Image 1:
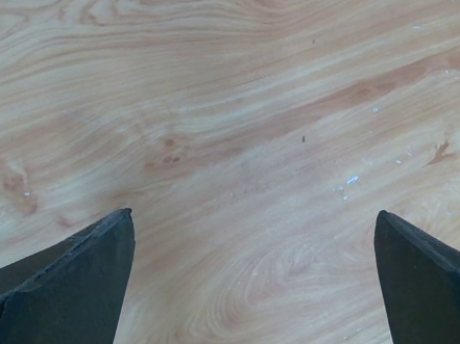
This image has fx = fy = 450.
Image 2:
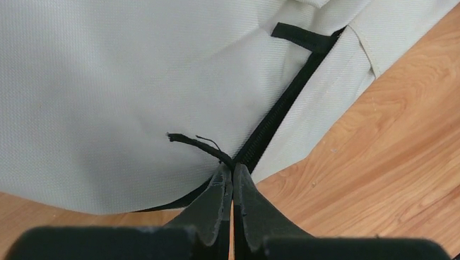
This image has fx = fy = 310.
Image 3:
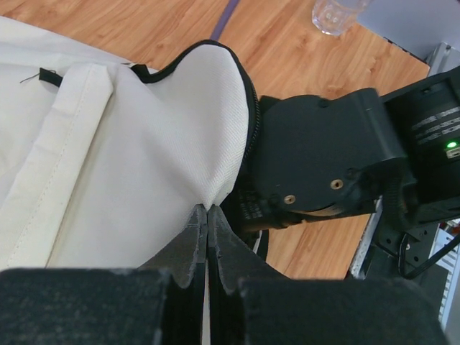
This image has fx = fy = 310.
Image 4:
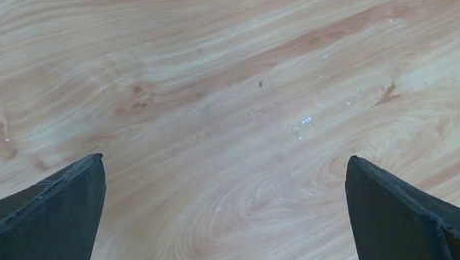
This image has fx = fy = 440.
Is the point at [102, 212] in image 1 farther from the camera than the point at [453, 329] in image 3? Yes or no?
No
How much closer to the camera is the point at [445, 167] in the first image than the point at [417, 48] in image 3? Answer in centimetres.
27.2 cm
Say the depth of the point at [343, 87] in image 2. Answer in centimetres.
18.6 cm
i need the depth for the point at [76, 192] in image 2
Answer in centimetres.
15.7 cm
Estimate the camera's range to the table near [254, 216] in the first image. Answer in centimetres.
29.1 cm
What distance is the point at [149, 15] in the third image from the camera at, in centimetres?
45.6 cm
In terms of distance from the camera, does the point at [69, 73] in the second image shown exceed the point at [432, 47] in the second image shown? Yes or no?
No
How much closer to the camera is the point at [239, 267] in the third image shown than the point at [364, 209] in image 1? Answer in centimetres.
22.5 cm
